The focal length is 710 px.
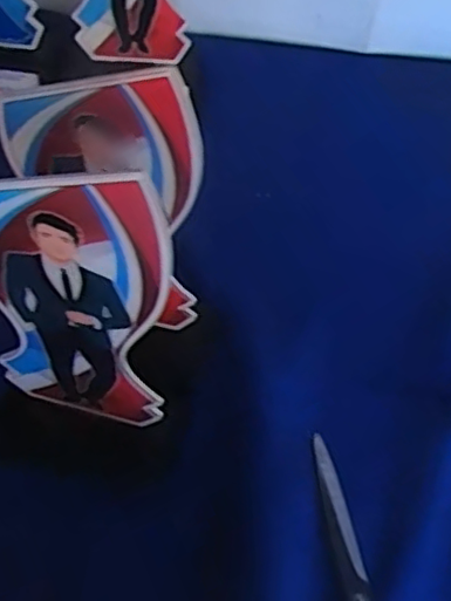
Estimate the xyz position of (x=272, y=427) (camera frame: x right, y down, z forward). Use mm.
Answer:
(34, 89, 524)

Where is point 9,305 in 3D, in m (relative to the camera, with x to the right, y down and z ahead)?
(-0.111, 0.001, 0.374)

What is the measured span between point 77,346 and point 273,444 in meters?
0.182

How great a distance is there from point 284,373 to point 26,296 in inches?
9.40

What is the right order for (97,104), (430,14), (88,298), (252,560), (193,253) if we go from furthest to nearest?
(430,14) → (193,253) → (252,560) → (88,298) → (97,104)

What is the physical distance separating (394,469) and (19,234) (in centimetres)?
32.5

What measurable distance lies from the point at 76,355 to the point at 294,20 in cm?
45.4

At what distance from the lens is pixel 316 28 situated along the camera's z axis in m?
0.705

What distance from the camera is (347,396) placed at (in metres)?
0.537

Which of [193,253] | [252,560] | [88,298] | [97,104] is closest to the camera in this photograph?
[97,104]

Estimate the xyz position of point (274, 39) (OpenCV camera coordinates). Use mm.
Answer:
(52, -276, 714)

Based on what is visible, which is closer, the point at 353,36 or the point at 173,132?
the point at 173,132

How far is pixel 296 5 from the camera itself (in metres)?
0.680

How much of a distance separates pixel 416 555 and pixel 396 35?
0.490 meters

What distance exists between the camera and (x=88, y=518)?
0.511 metres

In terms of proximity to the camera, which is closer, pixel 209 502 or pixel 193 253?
pixel 209 502

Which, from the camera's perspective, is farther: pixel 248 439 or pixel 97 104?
pixel 248 439

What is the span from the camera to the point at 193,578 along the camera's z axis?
0.493m

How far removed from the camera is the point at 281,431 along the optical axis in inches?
20.60

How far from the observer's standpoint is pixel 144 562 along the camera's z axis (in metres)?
0.499

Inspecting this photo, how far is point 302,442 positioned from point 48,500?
0.180 m

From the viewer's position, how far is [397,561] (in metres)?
0.486

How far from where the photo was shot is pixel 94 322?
369mm
